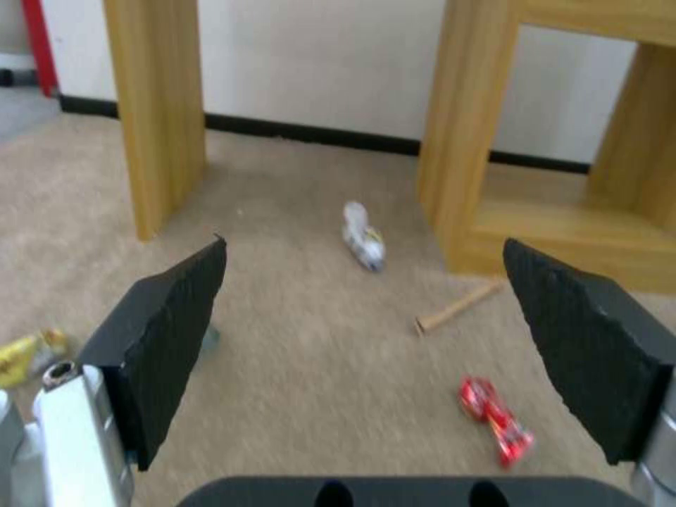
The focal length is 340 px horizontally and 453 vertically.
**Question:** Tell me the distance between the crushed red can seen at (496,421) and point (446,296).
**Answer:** Around 26.2 cm

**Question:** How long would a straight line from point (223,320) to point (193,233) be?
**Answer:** Around 24.7 cm

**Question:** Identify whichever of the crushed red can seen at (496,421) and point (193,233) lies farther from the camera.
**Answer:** Point (193,233)

